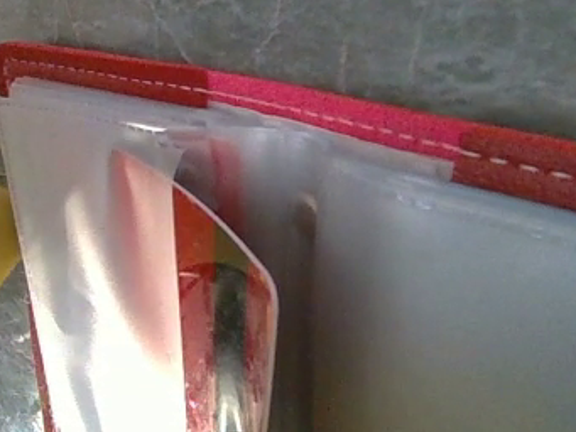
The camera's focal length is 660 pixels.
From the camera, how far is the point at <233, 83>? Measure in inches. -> 3.7in.
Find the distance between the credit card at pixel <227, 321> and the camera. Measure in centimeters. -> 10.4cm.
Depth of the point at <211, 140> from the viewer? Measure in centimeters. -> 9.9cm.
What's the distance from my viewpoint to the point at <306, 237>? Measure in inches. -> 3.7in.
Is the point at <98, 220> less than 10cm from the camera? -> No.
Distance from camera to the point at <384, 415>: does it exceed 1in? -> Yes.
